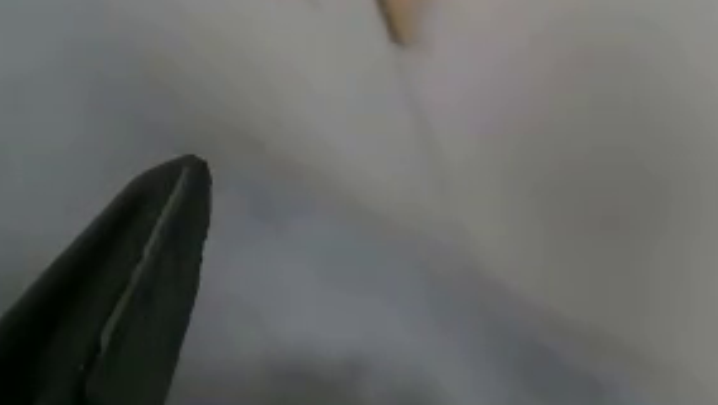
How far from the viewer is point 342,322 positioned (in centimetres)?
98.1

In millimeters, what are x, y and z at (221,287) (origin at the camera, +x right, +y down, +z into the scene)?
(-165, 104, 1051)

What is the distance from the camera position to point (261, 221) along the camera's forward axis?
1.076m

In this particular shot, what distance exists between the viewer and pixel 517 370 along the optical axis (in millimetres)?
891

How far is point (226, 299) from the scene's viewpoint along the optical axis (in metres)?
1.041

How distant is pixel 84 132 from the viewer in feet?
3.075

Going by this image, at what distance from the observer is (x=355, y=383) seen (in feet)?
3.079

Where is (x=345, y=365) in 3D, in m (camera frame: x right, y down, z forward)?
(-0.013, 0.185, 0.953)

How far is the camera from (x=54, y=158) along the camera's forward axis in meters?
0.927

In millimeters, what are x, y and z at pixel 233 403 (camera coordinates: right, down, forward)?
(-140, 230, 974)

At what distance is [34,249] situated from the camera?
0.961m

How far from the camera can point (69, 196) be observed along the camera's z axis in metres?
0.962
